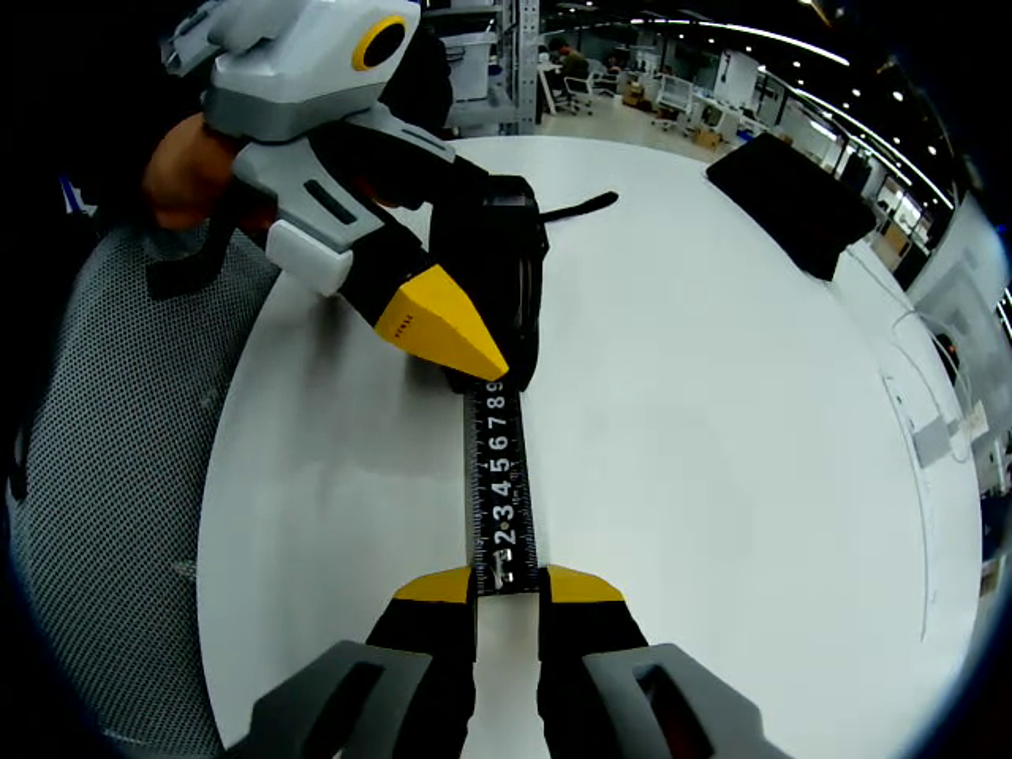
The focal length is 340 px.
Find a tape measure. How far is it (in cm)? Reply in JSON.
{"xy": [503, 549], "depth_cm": 10.8}
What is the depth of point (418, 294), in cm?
10.5
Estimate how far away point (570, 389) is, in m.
0.166
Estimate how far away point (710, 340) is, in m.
0.180
